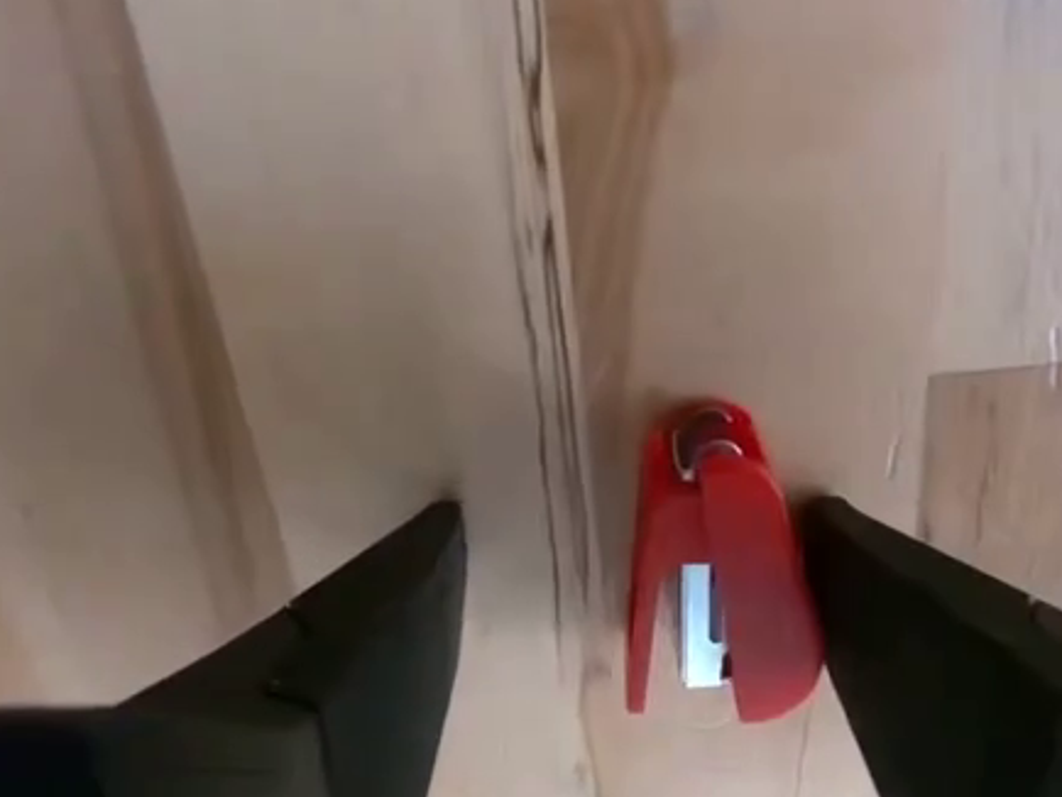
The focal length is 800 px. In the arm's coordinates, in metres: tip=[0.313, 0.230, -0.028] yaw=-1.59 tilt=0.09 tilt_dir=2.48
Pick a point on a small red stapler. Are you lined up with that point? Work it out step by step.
Small red stapler: at (715, 563)
Spot straight below the gripper: (648, 532)
Offset right in the picture ≈ 0.006 m
Offset up in the picture ≈ 0.012 m (as if seen from straight overhead; perspective puts the point's pixel below the landing spot)
Picture right, in the arm's axes = (cos(yaw), sin(yaw)) = (cos(-1.59), sin(-1.59)) = (-0.019, -1.000)
Picture up, in the arm's axes = (-sin(yaw), cos(yaw)) = (1.000, -0.019)
Move = offset right × picture right + offset up × picture up = 0.006 × (-0.019, -1.000) + 0.012 × (1.000, -0.019) = (0.012, -0.006) m
New position = tip + move = (0.313, 0.230) + (0.012, -0.006) = (0.325, 0.224) m
Distance to move = √(0.012² + (-0.006)²) = 0.013 m
Lined up (within 0.02 m)? 0.013 < 0.02, so yes
